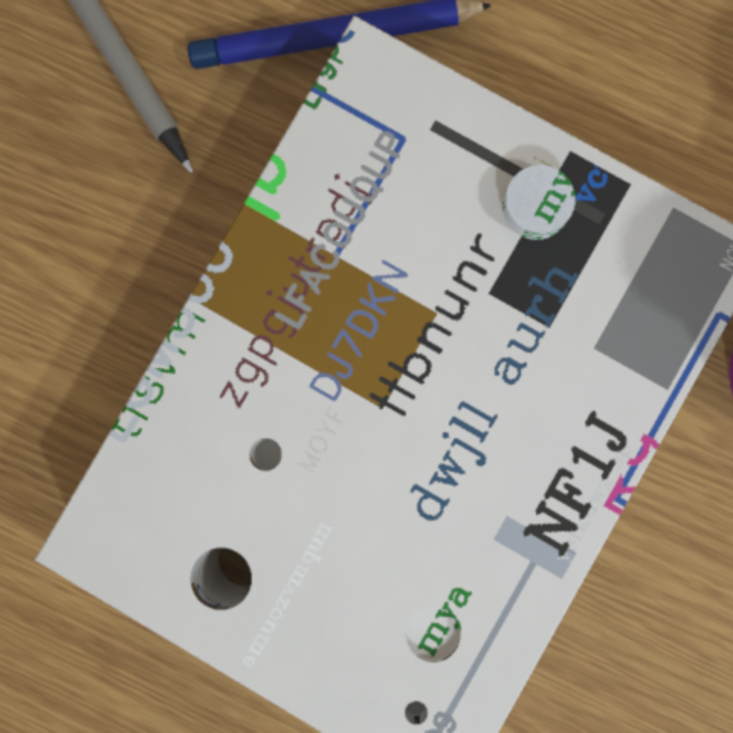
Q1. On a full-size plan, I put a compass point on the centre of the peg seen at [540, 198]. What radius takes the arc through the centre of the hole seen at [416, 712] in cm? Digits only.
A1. 13.3

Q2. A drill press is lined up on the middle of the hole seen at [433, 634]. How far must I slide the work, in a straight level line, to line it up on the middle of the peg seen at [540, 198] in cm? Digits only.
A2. 11.3

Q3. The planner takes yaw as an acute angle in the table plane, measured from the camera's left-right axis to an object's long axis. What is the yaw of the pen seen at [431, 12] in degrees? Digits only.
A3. 9

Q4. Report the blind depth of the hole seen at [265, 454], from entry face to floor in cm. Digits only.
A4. 1.0

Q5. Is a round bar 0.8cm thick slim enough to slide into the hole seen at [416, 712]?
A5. No

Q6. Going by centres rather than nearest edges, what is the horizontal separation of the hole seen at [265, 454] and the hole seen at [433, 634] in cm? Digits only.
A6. 6.3

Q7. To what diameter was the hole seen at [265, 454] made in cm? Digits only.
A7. 0.9

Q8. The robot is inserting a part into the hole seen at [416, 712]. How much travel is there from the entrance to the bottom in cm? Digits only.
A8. 0.9

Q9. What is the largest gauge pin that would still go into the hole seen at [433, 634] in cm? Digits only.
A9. 1.4

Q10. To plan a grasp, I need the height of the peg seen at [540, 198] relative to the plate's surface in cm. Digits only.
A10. 0.9

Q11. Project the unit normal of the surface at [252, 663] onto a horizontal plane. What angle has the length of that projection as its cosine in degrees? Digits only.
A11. 90

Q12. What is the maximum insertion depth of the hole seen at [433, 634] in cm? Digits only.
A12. 0.4

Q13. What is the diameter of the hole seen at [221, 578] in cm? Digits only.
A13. 1.6

